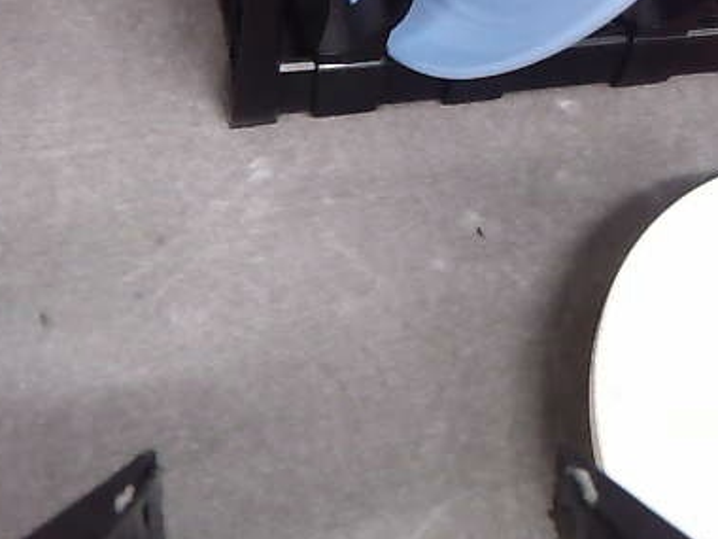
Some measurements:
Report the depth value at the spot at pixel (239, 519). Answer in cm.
24.9 centimeters or so.

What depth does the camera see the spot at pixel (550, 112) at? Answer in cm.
I'd estimate 33.1 centimeters.

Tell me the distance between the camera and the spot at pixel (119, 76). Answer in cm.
About 30.0 centimeters from the camera.

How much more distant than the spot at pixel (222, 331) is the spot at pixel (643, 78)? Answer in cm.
Roughly 7.2 centimeters farther from the camera.

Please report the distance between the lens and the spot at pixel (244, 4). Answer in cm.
Looks like 25.3 centimeters.

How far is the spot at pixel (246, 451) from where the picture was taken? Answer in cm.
25.7 centimeters, roughly.

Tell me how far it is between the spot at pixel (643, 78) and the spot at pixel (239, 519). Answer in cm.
Estimated: 22.9 centimeters.

